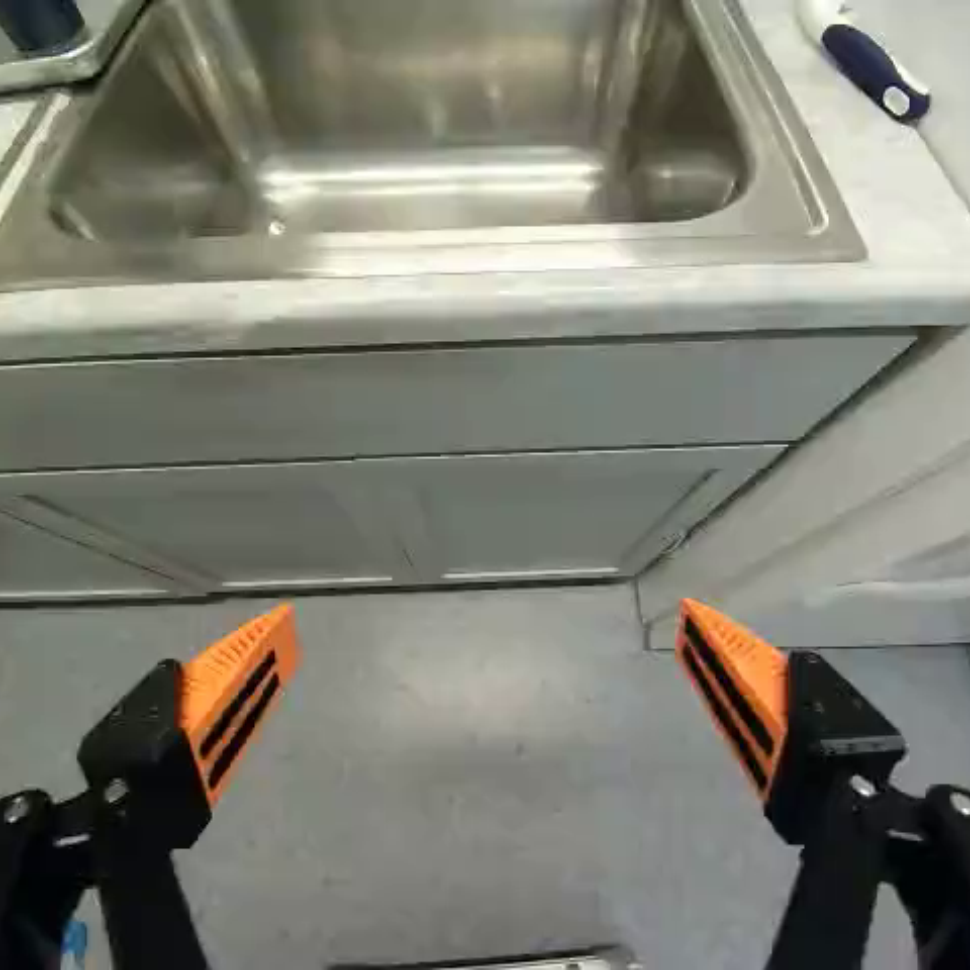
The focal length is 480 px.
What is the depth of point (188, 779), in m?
0.118
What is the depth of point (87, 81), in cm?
40.4
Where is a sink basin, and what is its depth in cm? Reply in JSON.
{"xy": [259, 140], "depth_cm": 59.7}
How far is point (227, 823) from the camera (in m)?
0.929
